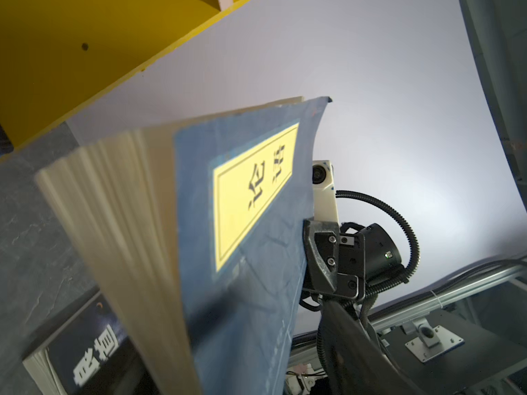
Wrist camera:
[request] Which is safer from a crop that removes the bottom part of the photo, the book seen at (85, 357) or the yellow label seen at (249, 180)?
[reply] the yellow label
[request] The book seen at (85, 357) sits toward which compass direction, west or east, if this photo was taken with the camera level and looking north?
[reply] west
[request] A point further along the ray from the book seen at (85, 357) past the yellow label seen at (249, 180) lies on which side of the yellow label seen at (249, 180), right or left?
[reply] right
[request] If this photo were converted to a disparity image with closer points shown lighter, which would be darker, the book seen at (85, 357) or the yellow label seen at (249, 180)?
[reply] the book
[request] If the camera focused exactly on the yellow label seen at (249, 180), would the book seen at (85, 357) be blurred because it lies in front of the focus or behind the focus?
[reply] behind the focus
